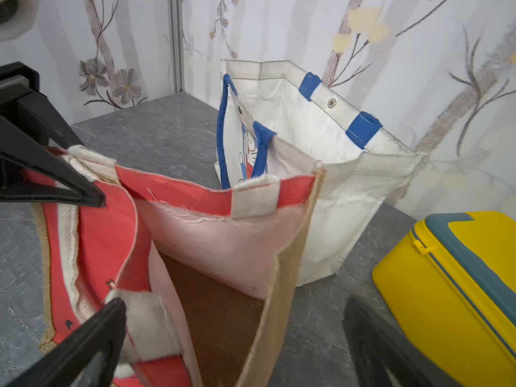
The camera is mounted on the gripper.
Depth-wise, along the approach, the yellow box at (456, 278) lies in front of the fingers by 133 millimetres.
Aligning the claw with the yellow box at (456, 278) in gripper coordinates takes 274 millimetres right and 125 millimetres down.
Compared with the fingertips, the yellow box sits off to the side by 274 millimetres right.
